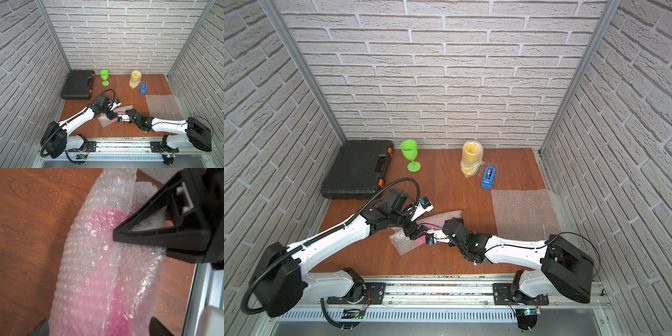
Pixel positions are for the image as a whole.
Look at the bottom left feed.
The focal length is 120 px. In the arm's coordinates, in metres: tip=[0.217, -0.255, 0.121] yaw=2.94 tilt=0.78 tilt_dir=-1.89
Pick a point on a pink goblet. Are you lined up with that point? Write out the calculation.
Pink goblet: at (94, 274)
Where the gripper would land if it went straight down: (93, 307)
Offset right in the image ≈ -0.005 m
Offset up in the image ≈ 0.039 m
Image right, in the arm's axes = (cos(yaw), sin(yaw)) = (cos(2.94), sin(2.94)) = (-0.980, 0.200)
Image up, in the arm's axes = (-sin(yaw), cos(yaw)) = (-0.200, -0.980)
Move = offset right × image right + offset up × image up = -0.005 × (-0.980, 0.200) + 0.039 × (-0.200, -0.980) = (-0.003, -0.039) m
New position = tip + move = (0.217, -0.255) + (-0.003, -0.039) = (0.214, -0.294) m
Length of the move = √((-0.003)² + (-0.039)²) = 0.039 m
Lined up (within 0.02 m)? 0.039 ≥ 0.02, so no
